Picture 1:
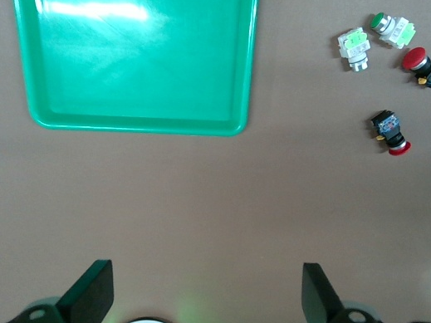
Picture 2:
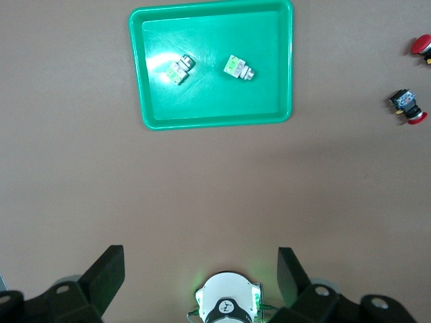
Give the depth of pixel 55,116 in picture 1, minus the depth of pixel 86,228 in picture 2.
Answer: -18.9 centimetres
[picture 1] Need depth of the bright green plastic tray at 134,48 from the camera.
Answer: 49.7 centimetres
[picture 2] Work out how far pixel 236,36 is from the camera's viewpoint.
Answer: 56.0 centimetres
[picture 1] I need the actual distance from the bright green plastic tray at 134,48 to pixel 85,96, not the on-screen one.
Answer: 11.1 centimetres
